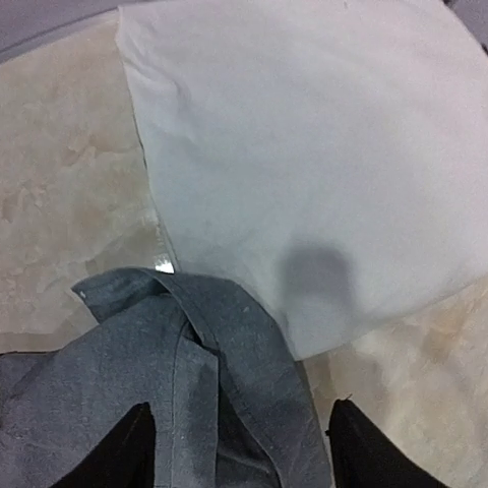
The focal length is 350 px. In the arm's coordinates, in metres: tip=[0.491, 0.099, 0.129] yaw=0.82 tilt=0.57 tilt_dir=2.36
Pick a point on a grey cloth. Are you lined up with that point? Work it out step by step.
Grey cloth: pixel (186, 345)
Spot straight below the gripper: (238, 369)
Gap right in the image: about -0.023 m
Gap up in the image: about 0.014 m
Image right, in the arm's axes = (cos(yaw), sin(yaw)) = (cos(0.82), sin(0.82)) = (0.682, 0.731)
Image up, in the arm's axes = (-sin(yaw), cos(yaw)) = (-0.731, 0.682)
Move = gap right * image right + gap up * image up = -0.023 * (0.682, 0.731) + 0.014 * (-0.731, 0.682) = (-0.026, -0.007) m
Goal = tip + move = (0.491, 0.099) + (-0.026, -0.007) = (0.465, 0.092) m
Distance to move = sqrt((-0.026)^2 + (-0.007)^2) = 0.027 m
Lined up (within 0.02 m)? 0.027 >= 0.02, so no
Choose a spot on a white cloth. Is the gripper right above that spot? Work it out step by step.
White cloth: pixel (344, 168)
Spot straight below the gripper: (238, 369)
Gap right in the image: about 0.063 m
Gap up in the image: about 0.107 m
Image right, in the arm's axes = (cos(yaw), sin(yaw)) = (cos(0.82), sin(0.82)) = (0.682, 0.731)
Image up, in the arm's axes = (-sin(yaw), cos(yaw)) = (-0.731, 0.682)
Move = gap right * image right + gap up * image up = 0.063 * (0.682, 0.731) + 0.107 * (-0.731, 0.682) = (-0.035, 0.119) m
Goal = tip + move = (0.491, 0.099) + (-0.035, 0.119) = (0.456, 0.218) m
Distance to move = sqrt((-0.035)^2 + 0.119^2) = 0.124 m
Lined up (within 0.02 m)? 0.124 >= 0.02, so no
